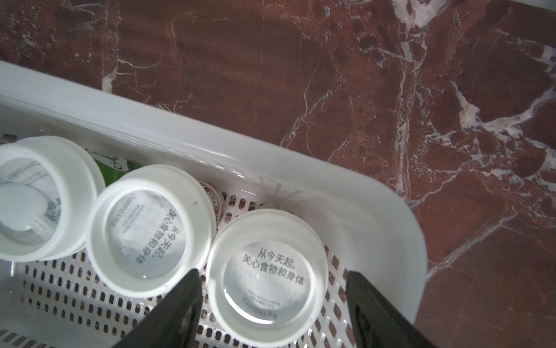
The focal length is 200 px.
To be level with the pale perforated plastic basket at x=60, y=308, the gripper must still advance 57 millimeters.
To line up with the pale perforated plastic basket at x=60, y=308, the gripper must shift left.
The vertical component of the pale perforated plastic basket at x=60, y=308's offset from the gripper axis, in the wrist image, is 122 millimeters down.
